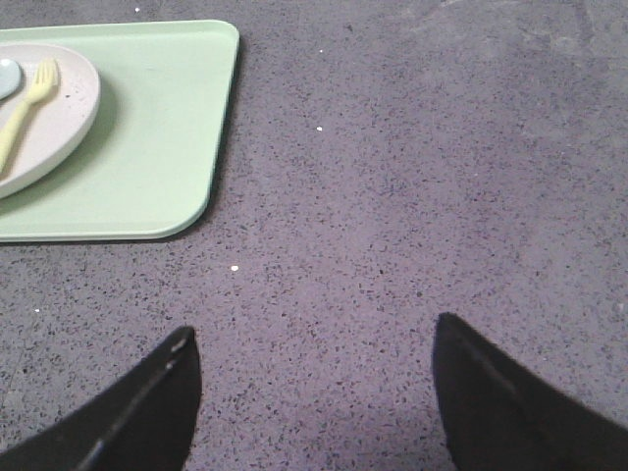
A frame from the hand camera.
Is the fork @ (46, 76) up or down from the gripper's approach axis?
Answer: up
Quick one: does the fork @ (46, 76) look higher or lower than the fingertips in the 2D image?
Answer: higher
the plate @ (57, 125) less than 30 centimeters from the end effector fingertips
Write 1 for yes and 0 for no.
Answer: 0
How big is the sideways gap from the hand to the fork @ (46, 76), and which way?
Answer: left 24.6 centimeters
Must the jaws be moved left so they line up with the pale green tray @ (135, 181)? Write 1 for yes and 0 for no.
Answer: 1
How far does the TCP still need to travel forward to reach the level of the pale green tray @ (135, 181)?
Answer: 25.3 centimeters
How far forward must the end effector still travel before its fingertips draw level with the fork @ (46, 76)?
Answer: 36.2 centimeters
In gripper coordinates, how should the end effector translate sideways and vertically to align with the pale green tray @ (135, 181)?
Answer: left 13.6 centimeters and down 2.7 centimeters
